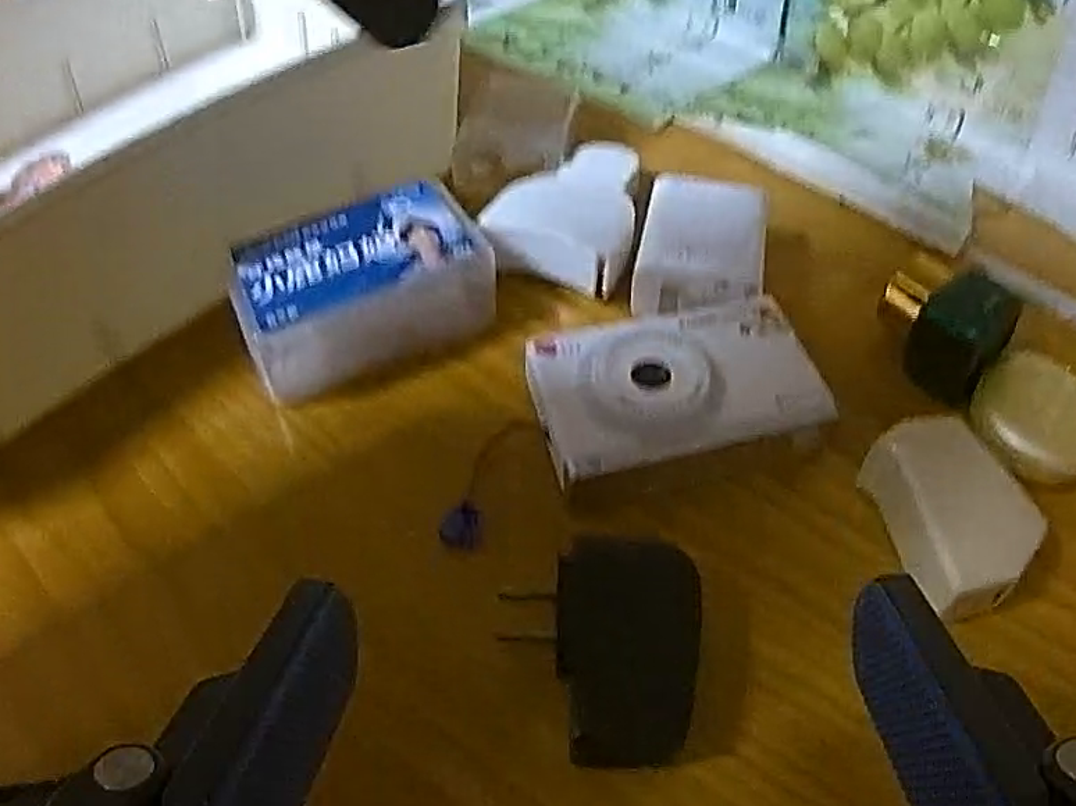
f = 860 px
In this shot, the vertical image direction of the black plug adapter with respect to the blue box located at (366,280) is down.
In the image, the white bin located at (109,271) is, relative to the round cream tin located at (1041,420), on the left.
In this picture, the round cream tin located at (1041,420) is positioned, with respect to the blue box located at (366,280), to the right.
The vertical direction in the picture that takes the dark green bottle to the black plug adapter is down.
